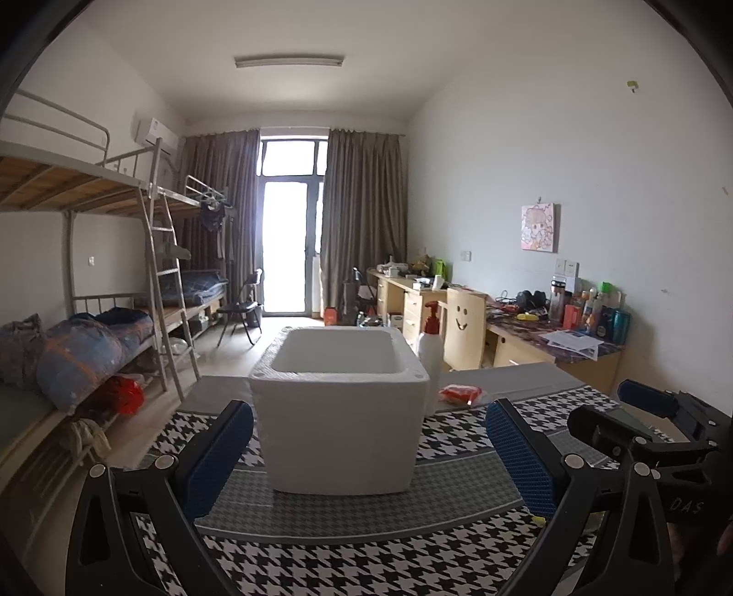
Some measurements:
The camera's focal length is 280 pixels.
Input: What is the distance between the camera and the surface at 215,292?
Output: Approximately 3030 mm.
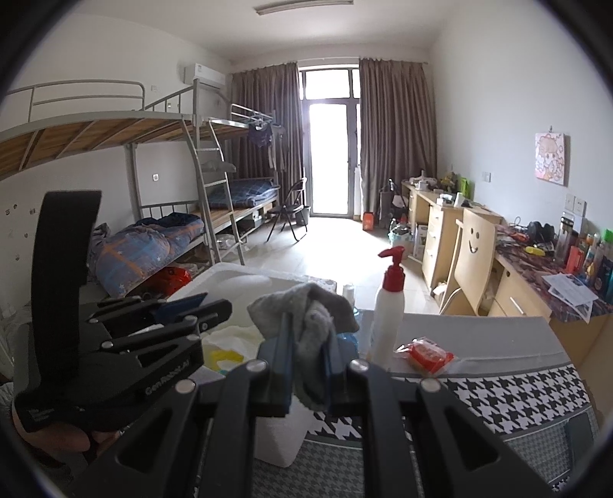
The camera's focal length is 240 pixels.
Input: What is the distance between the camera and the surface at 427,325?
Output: Approximately 411 mm.
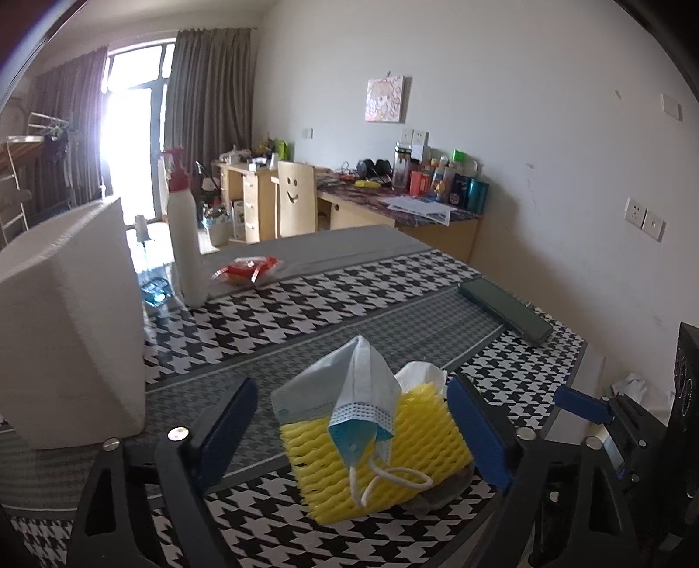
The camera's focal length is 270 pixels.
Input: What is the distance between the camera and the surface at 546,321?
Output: Approximately 364 mm.
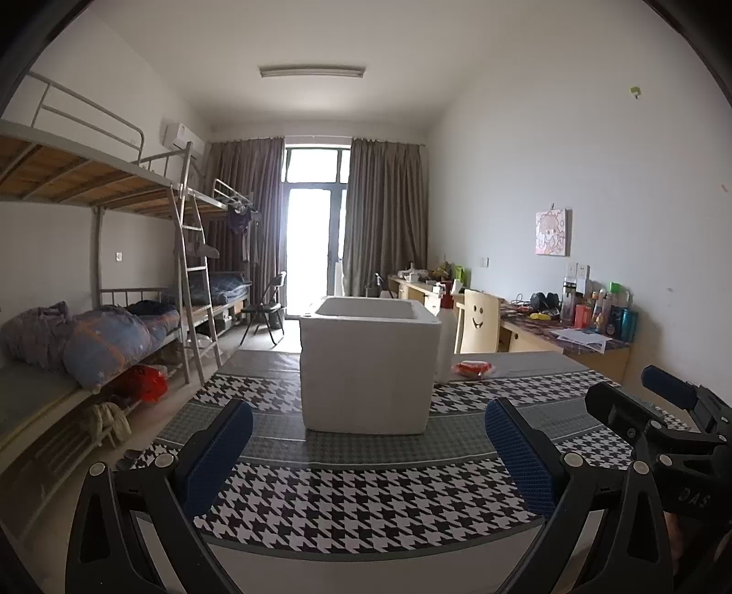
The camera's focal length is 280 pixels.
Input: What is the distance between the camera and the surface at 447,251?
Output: Approximately 3223 mm.
